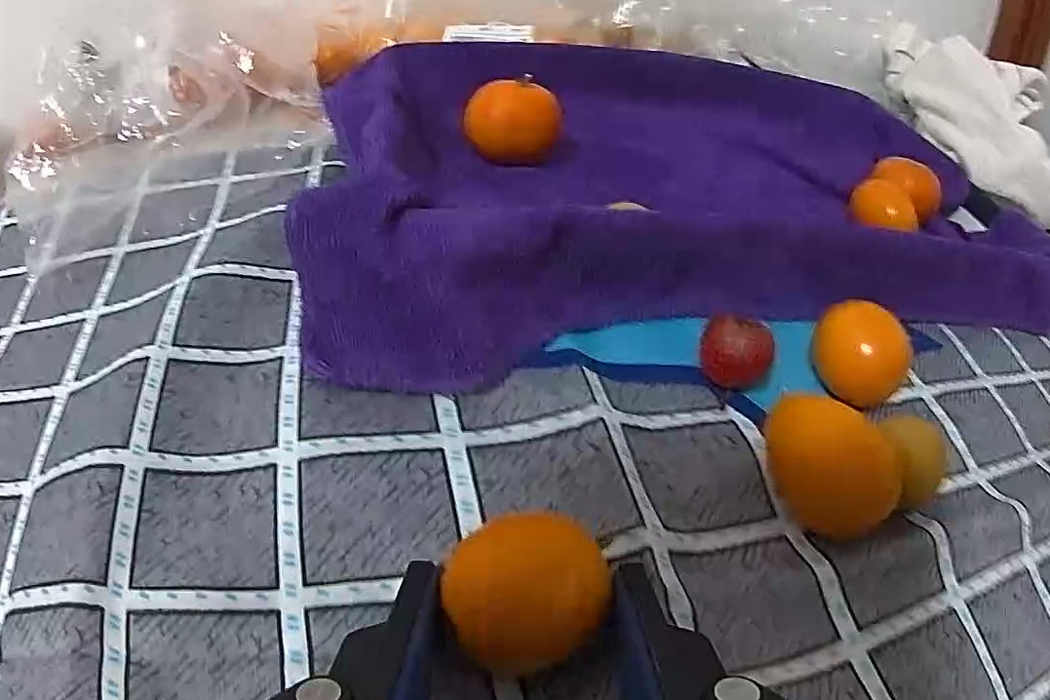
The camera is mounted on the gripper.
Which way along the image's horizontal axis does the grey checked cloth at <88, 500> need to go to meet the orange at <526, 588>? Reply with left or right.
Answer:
right
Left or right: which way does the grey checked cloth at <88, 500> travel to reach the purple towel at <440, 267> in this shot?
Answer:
right
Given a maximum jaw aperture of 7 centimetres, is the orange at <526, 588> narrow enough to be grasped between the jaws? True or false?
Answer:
True
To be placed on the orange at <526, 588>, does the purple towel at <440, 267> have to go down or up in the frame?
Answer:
down
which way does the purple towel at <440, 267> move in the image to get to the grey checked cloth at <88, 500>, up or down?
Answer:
down
